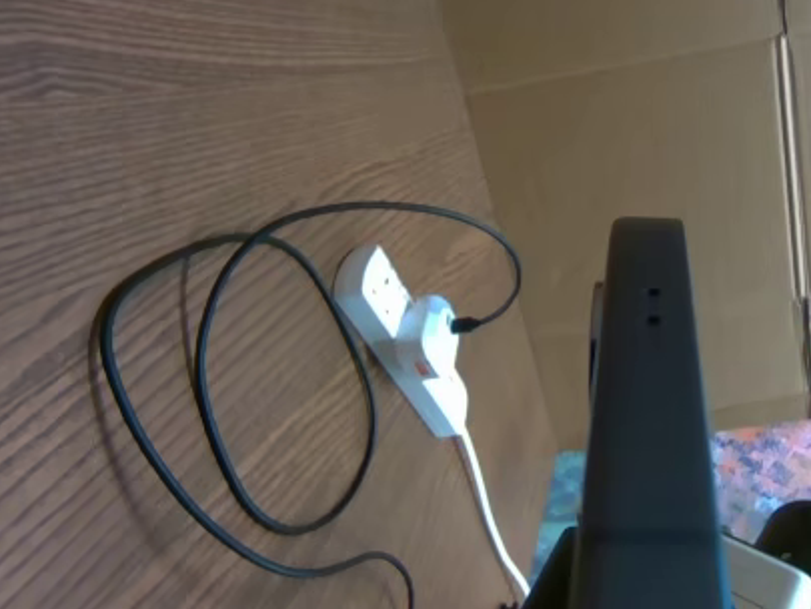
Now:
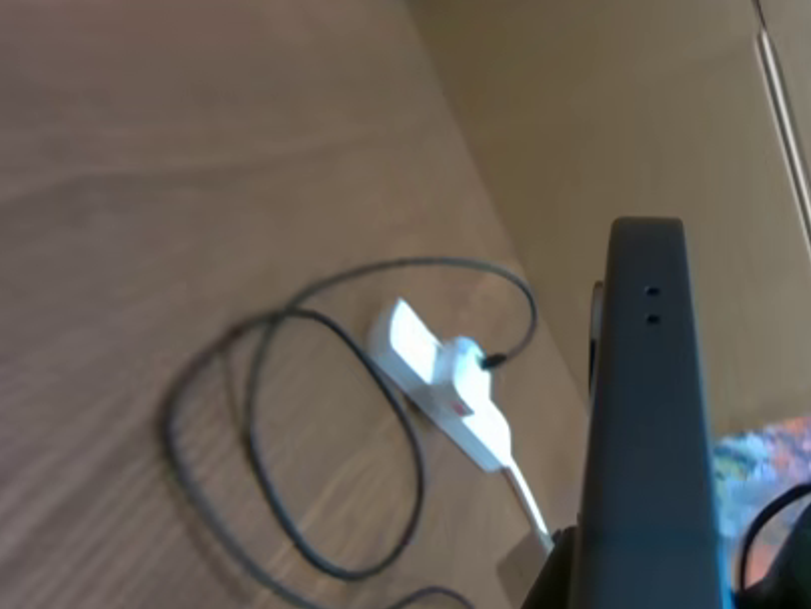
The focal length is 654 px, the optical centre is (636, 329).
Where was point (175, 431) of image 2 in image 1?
[113, 346]
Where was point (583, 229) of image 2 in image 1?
[569, 204]
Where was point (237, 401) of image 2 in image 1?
[188, 325]
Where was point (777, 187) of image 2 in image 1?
[771, 195]
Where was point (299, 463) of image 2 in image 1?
[247, 402]
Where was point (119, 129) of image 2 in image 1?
[95, 0]
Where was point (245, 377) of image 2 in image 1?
[201, 300]
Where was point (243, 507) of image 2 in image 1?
[179, 441]
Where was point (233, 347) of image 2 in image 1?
[191, 265]
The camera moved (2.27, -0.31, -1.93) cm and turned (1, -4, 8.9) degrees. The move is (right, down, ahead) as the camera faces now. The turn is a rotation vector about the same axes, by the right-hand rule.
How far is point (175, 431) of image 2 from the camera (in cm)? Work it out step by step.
Same point in image 1: (113, 346)
Lens distortion: too large to triangulate
Depth by eye: about 32.9 cm
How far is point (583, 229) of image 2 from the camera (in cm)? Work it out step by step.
Same point in image 1: (569, 204)
Lens distortion: small
Corrected for the turn = (569, 204) rotated by (-1, 4, -8.9) degrees = (597, 225)
Parallax in x = 597 - 583 = 14 px
Pixels from centre = 597 - 636 = -39 px
Depth = (focal length * move right - pixels from centre * move ahead) / parallax = (654 * 2.27 - (-39) * (-1.93)) / 14 = (1484.58 - 75.27) / 14 = 1409.31 / 14 = 100.7 cm
